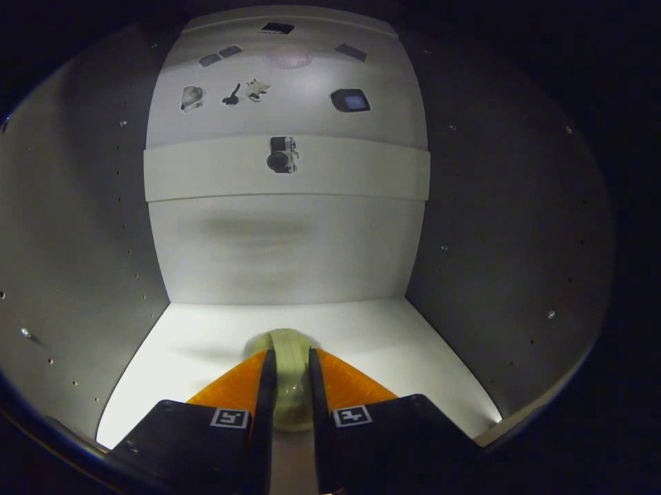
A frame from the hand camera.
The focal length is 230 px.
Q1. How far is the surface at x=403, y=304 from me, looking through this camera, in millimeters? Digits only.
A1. 305

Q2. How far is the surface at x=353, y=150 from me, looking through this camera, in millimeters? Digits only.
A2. 231

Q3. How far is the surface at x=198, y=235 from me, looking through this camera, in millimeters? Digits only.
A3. 226

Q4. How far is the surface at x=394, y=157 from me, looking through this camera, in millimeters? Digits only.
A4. 243

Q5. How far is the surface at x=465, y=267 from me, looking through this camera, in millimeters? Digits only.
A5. 210

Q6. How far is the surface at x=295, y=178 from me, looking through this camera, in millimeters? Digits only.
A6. 229

